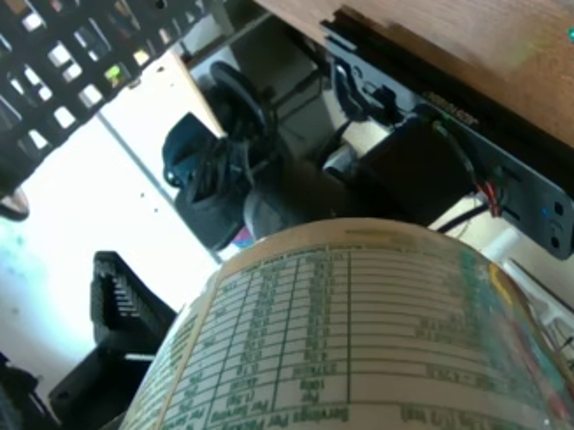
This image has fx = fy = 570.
distance camera to the surface at <39, 258>: 277 cm
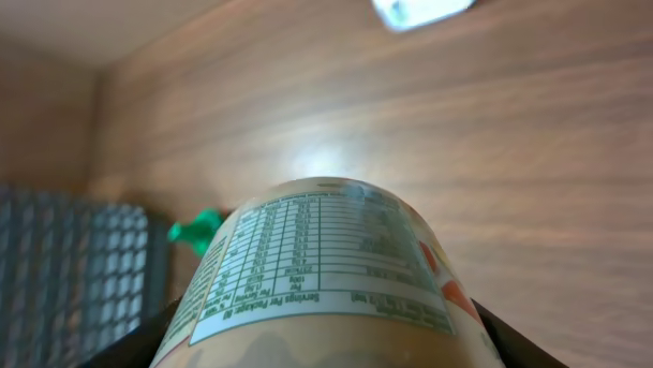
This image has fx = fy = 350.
distance camera to the labelled container at <329, 273>: 7 cm
